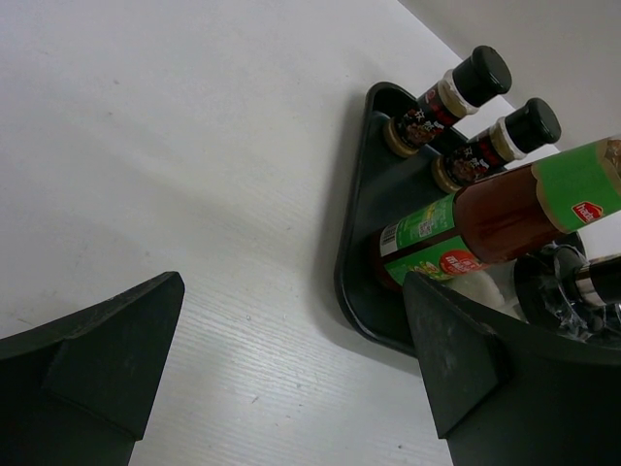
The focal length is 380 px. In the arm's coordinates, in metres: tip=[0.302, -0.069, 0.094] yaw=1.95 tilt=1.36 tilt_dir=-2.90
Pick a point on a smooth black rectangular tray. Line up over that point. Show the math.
Smooth black rectangular tray: pixel (391, 186)
Going straight down, the gripper lands at: (215, 320)
Offset right in the picture ≈ 0.145 m
Offset up in the picture ≈ 0.135 m
Picture right, in the arm's axes = (cos(yaw), sin(yaw)) = (cos(1.95), sin(1.95)) = (-0.370, 0.929)
Picture up, in the arm's axes = (-sin(yaw), cos(yaw)) = (-0.929, -0.370)
Move = offset right × picture right + offset up × picture up = 0.145 × (-0.370, 0.929) + 0.135 × (-0.929, -0.370) = (-0.179, 0.085) m
Goal = tip + move = (0.302, -0.069) + (-0.179, 0.085) = (0.123, 0.016) m
Length of the move = √((-0.179)² + 0.085²) = 0.198 m
Lined up before moving (within 0.02 m)? 0.198 ≥ 0.02, so no
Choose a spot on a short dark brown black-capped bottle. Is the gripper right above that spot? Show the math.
Short dark brown black-capped bottle: pixel (481, 77)
Going straight down, the gripper lands at: (215, 320)
Offset right in the picture ≈ 0.144 m
Offset up in the picture ≈ 0.175 m
Picture right, in the arm's axes = (cos(yaw), sin(yaw)) = (cos(1.95), sin(1.95)) = (-0.370, 0.929)
Picture up, in the arm's axes = (-sin(yaw), cos(yaw)) = (-0.929, -0.370)
Move = offset right × picture right + offset up × picture up = 0.144 × (-0.370, 0.929) + 0.175 × (-0.929, -0.370) = (-0.216, 0.069) m
Goal = tip + move = (0.302, -0.069) + (-0.216, 0.069) = (0.086, 0.000) m
Length of the move = √((-0.216)² + 0.069²) = 0.227 m
Lined up (within 0.02 m)? 0.227 ≥ 0.02, so no
